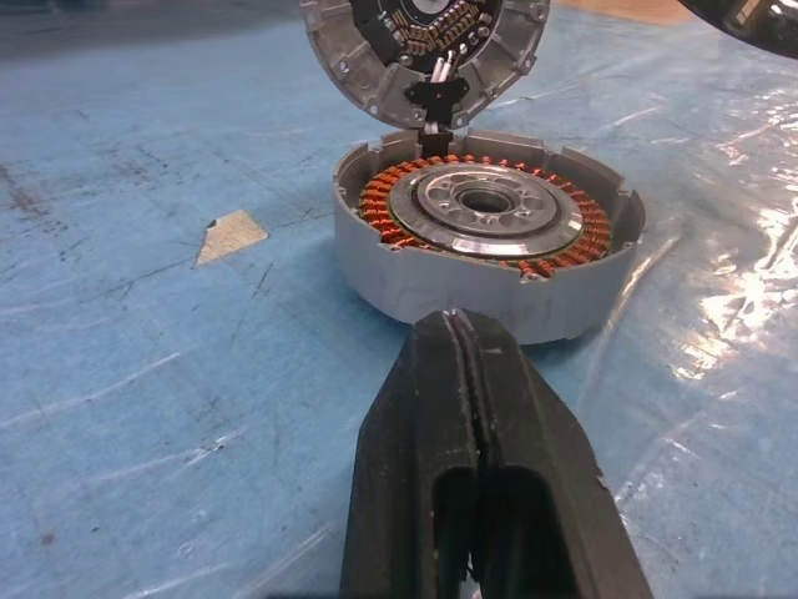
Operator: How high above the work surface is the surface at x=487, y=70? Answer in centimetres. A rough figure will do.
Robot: 5 cm.
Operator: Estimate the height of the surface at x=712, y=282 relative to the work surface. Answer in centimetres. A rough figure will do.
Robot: 0 cm.
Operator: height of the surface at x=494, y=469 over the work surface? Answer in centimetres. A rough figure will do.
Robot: 5 cm.
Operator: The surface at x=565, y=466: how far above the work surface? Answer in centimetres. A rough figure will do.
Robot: 5 cm.
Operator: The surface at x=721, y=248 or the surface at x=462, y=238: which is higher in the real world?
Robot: The surface at x=462, y=238.
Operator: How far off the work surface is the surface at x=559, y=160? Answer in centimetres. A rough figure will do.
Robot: 3 cm.
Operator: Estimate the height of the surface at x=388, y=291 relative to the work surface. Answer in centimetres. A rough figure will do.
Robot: 2 cm.
